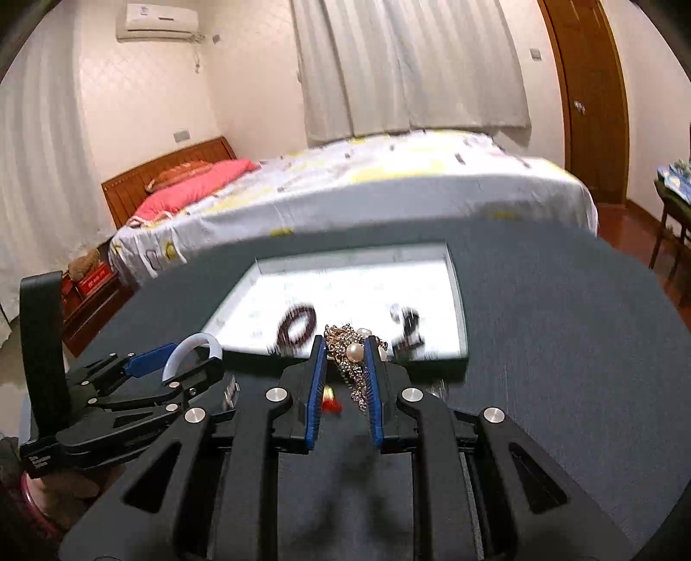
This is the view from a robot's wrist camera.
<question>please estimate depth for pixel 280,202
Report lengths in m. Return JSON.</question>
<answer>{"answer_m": 0.698}</answer>
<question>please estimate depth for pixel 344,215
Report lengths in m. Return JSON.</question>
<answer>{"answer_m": 0.645}</answer>
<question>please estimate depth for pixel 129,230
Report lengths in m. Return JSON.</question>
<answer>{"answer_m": 1.059}</answer>
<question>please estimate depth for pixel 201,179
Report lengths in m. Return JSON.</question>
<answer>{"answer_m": 1.333}</answer>
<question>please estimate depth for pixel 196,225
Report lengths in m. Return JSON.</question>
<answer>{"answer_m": 0.821}</answer>
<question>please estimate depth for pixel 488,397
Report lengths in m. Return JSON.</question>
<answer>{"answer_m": 0.198}</answer>
